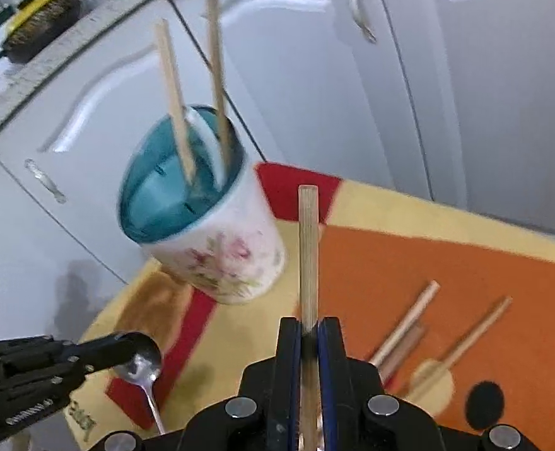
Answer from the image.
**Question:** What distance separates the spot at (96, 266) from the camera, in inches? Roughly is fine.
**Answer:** 29 inches

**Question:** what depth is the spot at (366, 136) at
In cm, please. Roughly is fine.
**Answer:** 73 centimeters

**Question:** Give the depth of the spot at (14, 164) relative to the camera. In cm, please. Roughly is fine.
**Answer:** 56 centimeters

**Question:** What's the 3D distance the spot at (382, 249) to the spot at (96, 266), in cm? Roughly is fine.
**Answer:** 61 centimeters

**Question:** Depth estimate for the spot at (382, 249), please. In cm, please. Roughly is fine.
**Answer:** 32 centimeters

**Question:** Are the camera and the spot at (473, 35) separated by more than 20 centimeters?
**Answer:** yes

